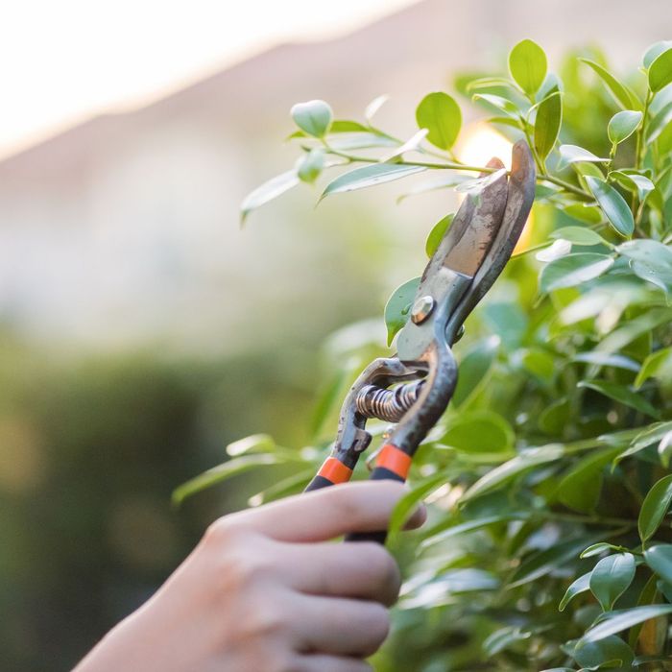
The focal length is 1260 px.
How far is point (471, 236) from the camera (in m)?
0.434
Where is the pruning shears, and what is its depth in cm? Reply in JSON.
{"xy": [433, 330], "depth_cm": 41.9}
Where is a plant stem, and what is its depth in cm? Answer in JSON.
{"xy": [467, 168], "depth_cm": 43.8}
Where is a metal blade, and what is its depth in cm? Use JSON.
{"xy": [504, 236], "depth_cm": 42.0}
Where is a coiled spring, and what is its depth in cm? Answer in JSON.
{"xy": [388, 400], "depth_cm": 41.7}
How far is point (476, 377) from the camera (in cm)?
52.7
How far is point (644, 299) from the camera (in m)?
0.497
